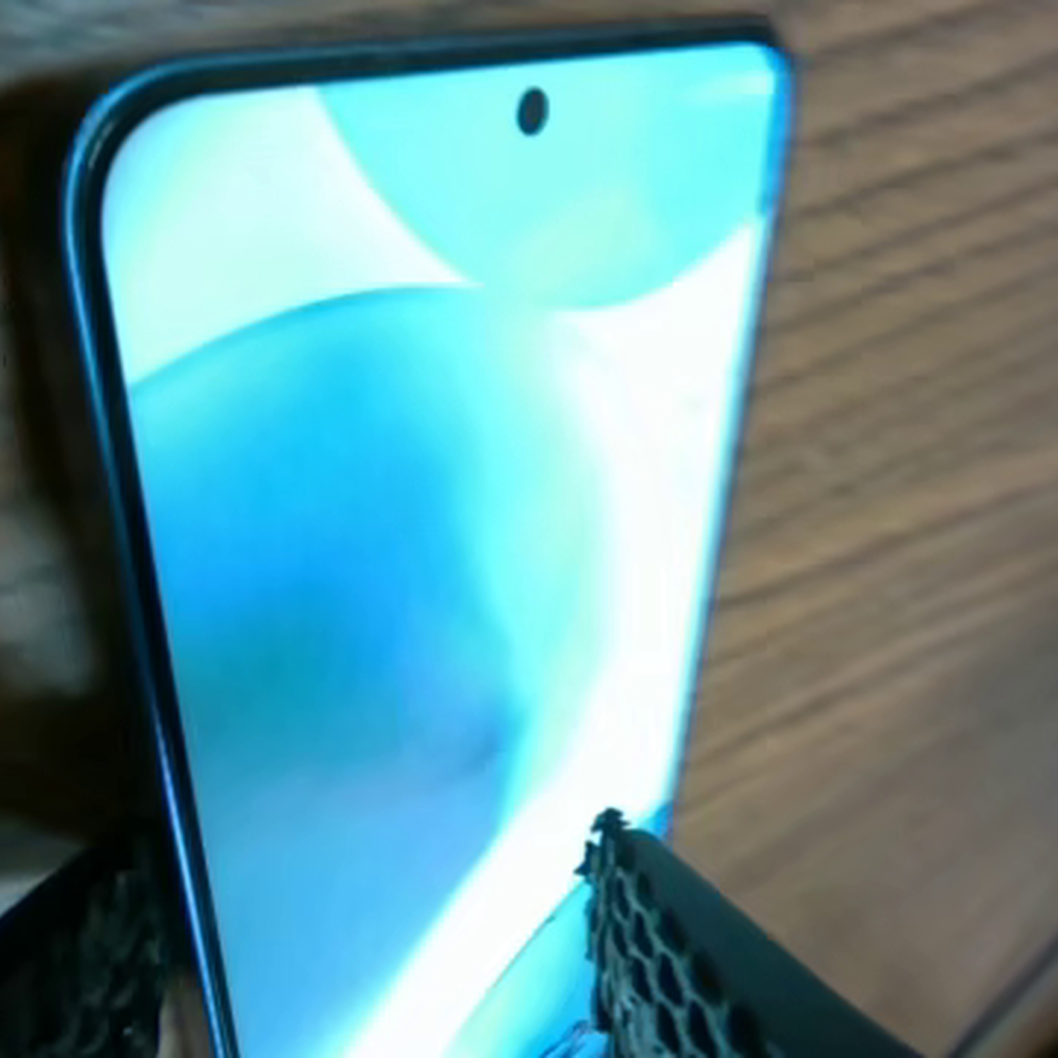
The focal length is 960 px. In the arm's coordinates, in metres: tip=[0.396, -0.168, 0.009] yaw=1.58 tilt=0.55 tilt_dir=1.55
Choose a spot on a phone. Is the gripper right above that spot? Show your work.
Phone: at (421, 239)
Where the gripper would land: (353, 828)
Error right in the image ≈ 0.007 m
Error up in the image ≈ 0.060 m
Image right, in the arm's axes = (cos(yaw), sin(yaw)) = (cos(1.58), sin(1.58)) = (-0.009, 1.000)
Image up, in the arm's axes = (-sin(yaw), cos(yaw)) = (-1.000, -0.009)
Move = error right × image right + error up × image up = 0.007 × (-0.009, 1.000) + 0.060 × (-1.000, -0.009) = (-0.060, 0.006) m
Goal = tip + move = (0.396, -0.168) + (-0.060, 0.006) = (0.336, -0.162) m
Distance to move = √((-0.060)² + 0.006²) = 0.060 m
Lined up (within 0.02 m)? 0.060 ≥ 0.02, so no
